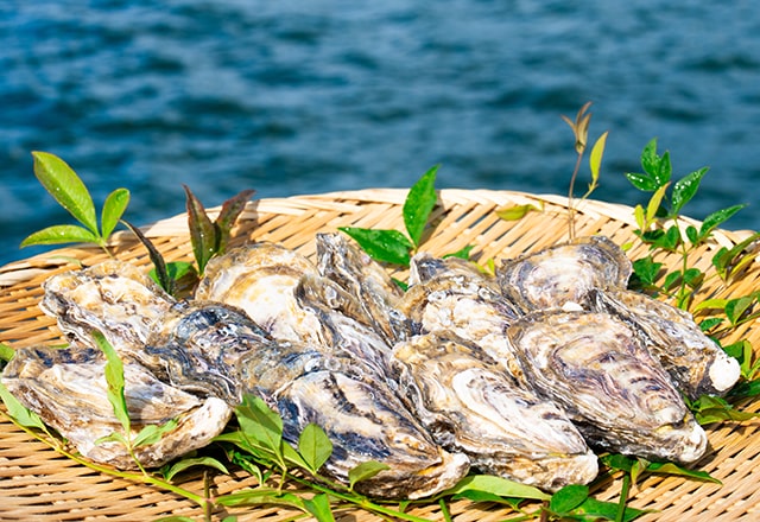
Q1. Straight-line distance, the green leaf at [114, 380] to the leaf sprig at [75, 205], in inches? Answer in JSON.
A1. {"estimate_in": 10.4}

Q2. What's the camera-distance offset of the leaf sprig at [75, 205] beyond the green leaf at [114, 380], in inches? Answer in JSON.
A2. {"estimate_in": 9.3}

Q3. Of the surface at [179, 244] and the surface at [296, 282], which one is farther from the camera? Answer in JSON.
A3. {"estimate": "surface at [179, 244]"}

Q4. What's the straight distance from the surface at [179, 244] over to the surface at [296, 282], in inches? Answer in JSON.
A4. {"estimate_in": 7.9}

